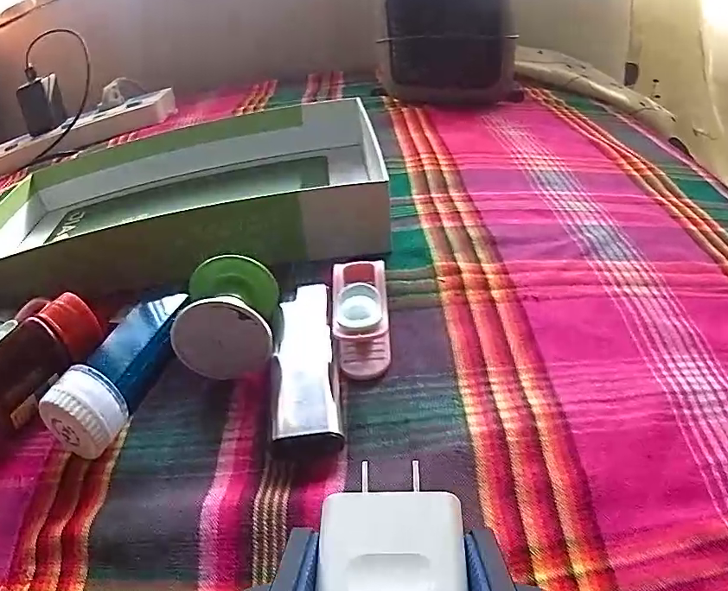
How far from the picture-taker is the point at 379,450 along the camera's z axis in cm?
14.9

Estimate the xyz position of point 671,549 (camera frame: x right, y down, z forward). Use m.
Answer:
(0.081, 0.062, 0.110)

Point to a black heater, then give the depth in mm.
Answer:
[444,33], 413 mm

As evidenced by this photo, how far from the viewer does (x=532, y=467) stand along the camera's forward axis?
0.450ft

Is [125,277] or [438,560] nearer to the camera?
[438,560]

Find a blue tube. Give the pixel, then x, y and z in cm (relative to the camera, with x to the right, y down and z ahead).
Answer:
(112, 374), at (-8.7, 2.4, 16.8)

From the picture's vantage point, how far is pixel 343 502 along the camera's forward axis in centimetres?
11.2

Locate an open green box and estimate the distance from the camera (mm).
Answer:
[182,211], 216 mm

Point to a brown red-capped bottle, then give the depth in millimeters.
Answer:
(30, 358), 167 millimeters

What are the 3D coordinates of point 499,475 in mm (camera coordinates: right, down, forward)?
(37, 49, 136)

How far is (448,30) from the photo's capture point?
411 millimetres

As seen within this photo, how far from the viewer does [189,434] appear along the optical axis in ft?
0.526

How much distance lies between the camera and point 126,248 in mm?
222

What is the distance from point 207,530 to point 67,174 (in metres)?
0.311

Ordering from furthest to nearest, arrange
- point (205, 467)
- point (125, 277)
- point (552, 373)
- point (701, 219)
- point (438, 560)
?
point (701, 219) → point (125, 277) → point (552, 373) → point (205, 467) → point (438, 560)

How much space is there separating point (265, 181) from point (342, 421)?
0.204 m

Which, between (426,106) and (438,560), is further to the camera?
(426,106)

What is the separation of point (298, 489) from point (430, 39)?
40.0 centimetres

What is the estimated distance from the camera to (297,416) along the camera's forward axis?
15.0 cm

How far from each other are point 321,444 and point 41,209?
0.320 meters

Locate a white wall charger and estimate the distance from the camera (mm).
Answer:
(391, 582), 94 mm

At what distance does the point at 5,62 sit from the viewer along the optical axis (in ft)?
2.056

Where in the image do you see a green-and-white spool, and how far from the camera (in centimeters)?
(225, 323), 16.6 centimeters
